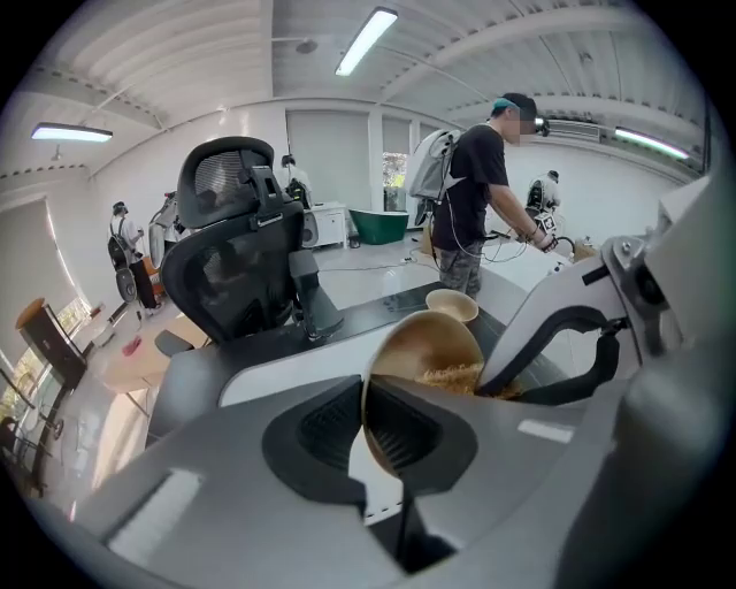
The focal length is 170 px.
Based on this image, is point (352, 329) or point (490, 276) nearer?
point (352, 329)

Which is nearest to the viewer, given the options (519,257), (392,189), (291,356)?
(291,356)

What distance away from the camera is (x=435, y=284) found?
20.75 inches

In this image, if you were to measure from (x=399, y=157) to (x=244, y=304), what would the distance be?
4.08m

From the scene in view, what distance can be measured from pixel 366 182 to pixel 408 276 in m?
2.28

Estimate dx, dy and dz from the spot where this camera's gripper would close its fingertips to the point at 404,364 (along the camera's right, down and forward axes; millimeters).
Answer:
(25, 7, 22)

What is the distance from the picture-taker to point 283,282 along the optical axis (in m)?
0.63

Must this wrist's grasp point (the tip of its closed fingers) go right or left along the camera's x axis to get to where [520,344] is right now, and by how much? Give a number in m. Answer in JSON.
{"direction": "right", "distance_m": 0.086}

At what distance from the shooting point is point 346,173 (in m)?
2.95

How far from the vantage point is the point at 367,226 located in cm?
298.2

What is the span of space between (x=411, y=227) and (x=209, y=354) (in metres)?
3.89

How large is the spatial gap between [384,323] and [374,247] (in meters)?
2.78

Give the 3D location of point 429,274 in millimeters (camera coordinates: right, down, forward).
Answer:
(899, -214, 2267)

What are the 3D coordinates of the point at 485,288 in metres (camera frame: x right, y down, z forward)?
(0.864, -0.013, 1.078)

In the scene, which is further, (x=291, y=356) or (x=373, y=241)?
(x=373, y=241)

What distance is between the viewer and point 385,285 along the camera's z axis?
6.760 ft

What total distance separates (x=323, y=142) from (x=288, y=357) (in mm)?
3604

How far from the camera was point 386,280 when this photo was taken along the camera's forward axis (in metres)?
2.17

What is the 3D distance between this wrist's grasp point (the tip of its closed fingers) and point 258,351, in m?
0.34

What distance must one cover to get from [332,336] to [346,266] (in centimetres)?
217.6

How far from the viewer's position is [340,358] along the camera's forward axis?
33.0 cm

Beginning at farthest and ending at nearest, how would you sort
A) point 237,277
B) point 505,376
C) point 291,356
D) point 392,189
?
point 392,189 → point 237,277 → point 291,356 → point 505,376

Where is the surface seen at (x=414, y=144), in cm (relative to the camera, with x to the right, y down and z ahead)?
(111.0, -316.2, 303.3)

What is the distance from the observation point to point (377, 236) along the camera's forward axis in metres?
3.01

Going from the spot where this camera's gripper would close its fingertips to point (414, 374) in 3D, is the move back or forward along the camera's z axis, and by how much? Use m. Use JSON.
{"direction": "forward", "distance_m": 0.025}

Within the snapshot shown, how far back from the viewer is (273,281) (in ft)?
1.89
